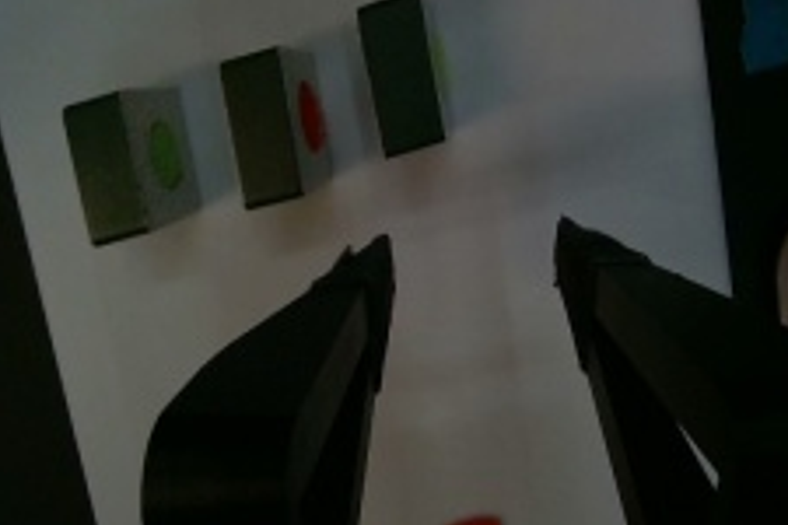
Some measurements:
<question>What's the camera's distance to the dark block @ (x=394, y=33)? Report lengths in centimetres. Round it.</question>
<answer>17</answer>
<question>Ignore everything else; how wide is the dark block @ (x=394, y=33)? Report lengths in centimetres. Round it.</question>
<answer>2</answer>
